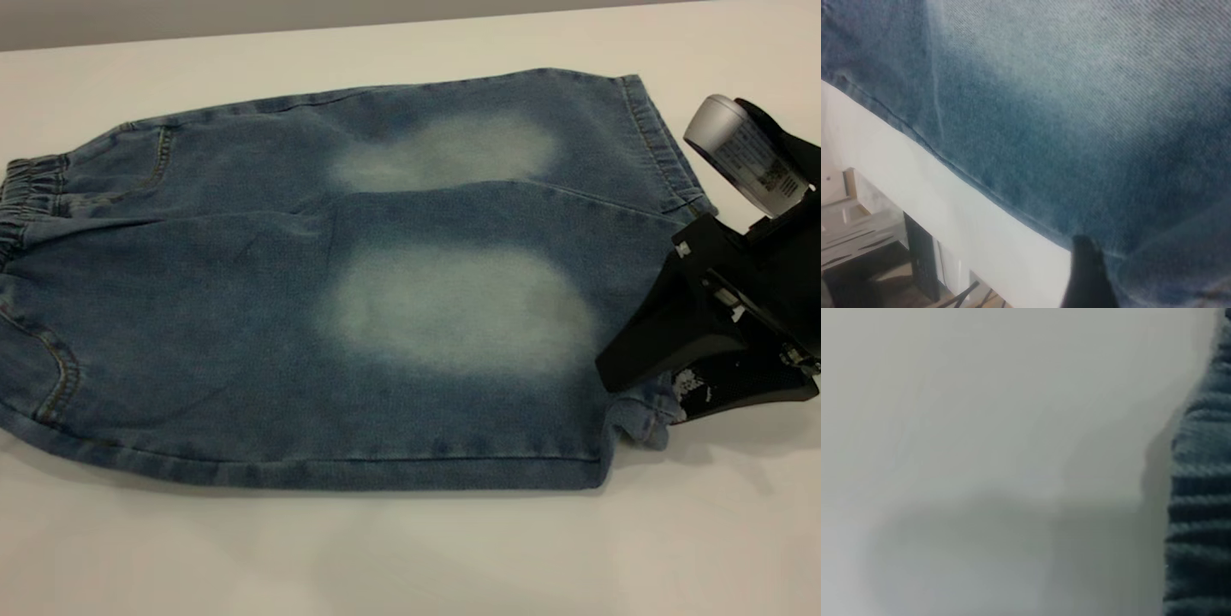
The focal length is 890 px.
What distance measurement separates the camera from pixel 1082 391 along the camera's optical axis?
196 millimetres

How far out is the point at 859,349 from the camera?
0.199 m

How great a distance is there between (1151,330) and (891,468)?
64mm

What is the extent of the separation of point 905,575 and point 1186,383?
0.073 metres

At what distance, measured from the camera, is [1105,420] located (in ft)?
0.640

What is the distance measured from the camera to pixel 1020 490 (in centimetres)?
19.3

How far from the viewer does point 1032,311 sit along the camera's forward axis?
19.9cm

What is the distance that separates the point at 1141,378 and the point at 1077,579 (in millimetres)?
46

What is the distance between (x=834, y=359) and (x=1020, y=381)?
0.129 feet

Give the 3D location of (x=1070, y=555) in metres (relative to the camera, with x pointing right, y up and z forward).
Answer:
(0.009, -0.020, 0.190)

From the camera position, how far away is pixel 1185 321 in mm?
198

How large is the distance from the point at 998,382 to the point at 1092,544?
0.040 meters

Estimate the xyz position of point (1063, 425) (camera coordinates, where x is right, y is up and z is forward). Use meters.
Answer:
(0.008, 0.008, 0.195)

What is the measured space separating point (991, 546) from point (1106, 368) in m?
0.047

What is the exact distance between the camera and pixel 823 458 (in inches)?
7.70

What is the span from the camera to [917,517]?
193 mm

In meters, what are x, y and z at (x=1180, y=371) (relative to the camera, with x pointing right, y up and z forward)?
(0.034, 0.020, 0.196)

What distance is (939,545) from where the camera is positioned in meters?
0.192
